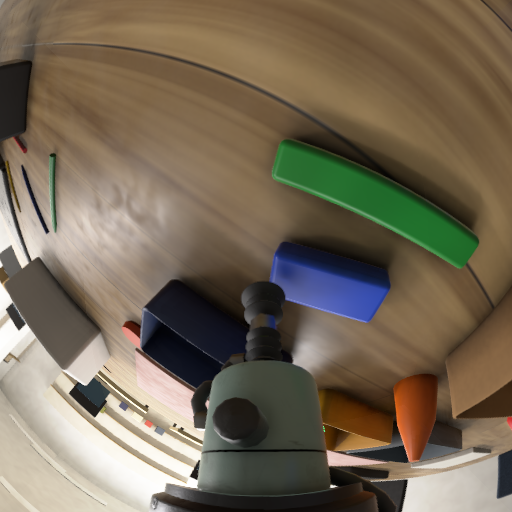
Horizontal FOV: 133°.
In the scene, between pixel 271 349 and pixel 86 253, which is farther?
pixel 86 253

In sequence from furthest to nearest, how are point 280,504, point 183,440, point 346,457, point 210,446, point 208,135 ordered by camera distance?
point 183,440 → point 346,457 → point 208,135 → point 210,446 → point 280,504

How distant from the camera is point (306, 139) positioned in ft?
0.319

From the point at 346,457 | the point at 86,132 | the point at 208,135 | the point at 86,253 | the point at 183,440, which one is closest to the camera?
the point at 208,135

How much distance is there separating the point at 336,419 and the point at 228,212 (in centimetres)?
22.8

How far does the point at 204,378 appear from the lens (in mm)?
242

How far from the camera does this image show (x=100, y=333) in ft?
1.465

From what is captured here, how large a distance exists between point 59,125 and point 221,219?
241 mm

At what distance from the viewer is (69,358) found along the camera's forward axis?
351 mm

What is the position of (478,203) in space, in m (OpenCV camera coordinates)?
(0.122, -0.029, 0.074)

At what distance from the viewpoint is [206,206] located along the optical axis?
5.51 inches

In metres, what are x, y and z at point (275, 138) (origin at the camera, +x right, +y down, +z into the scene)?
(0.010, -0.061, 0.102)

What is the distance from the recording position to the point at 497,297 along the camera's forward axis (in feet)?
0.289

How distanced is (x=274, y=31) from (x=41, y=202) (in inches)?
17.52

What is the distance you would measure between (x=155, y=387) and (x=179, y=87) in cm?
71.2

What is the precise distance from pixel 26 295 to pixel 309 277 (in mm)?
706

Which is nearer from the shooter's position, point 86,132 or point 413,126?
point 413,126

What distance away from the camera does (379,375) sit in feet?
0.558

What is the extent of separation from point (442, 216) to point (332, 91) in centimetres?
7.9

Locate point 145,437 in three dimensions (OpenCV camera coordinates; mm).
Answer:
(-2529, 4154, 3367)

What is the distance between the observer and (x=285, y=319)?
170mm

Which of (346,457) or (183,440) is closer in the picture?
(346,457)

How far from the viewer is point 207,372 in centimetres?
25.0
